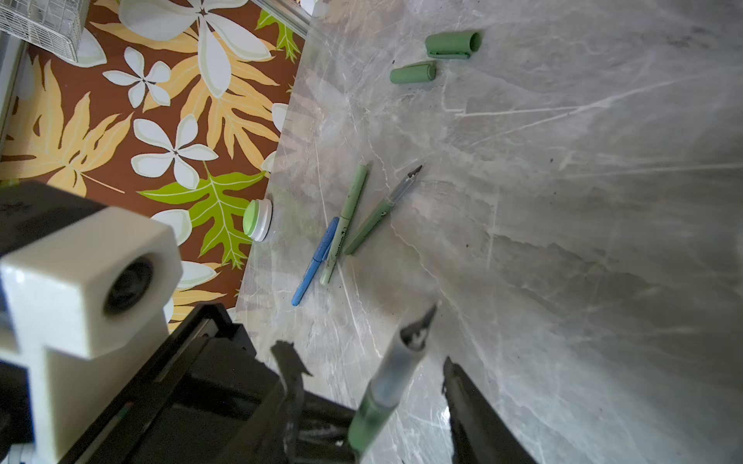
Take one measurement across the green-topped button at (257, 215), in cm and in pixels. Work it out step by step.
True size: about 8.0 cm
Edge pixels: (252, 239), (261, 199)
Apparent size = sqrt((261 - 252)^2 + (239 - 199)^2) = 41 px
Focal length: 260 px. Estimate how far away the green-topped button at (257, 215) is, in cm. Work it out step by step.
Distance from the camera = focal length * true size / apparent size = 260 * 8.0 / 41 = 50.7 cm
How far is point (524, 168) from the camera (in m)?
0.162
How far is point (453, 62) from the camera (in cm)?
22.5
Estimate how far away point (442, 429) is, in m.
0.170
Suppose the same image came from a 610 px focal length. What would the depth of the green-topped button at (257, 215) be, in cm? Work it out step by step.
Distance from the camera = focal length * true size / apparent size = 610 * 8.0 / 41 = 119.0 cm
